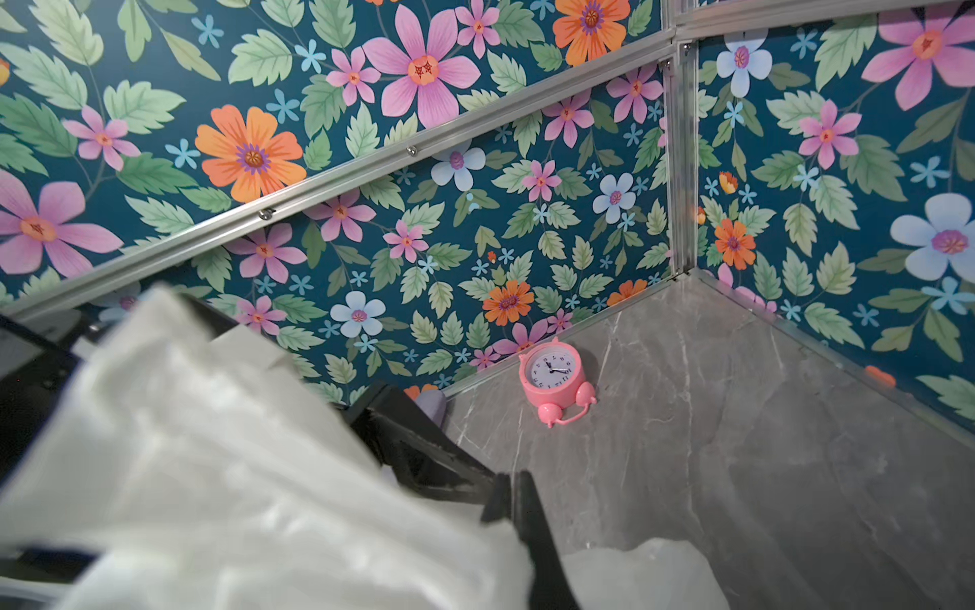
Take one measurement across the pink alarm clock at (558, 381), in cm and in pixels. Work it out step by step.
True size: about 9.7 cm
Opposite edges: (526, 396), (583, 371)
Size in the image = sqrt((583 - 526)^2 + (396 - 371)^2) = 62 px
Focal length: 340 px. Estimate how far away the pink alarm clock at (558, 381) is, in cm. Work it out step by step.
Depth = focal length * true size / size in the image = 340 * 9.7 / 62 = 53.2 cm
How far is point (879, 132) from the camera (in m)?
0.352
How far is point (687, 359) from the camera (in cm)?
55.0
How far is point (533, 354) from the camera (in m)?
0.606
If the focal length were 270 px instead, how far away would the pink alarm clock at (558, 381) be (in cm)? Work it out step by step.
Depth = focal length * true size / size in the image = 270 * 9.7 / 62 = 42.2 cm
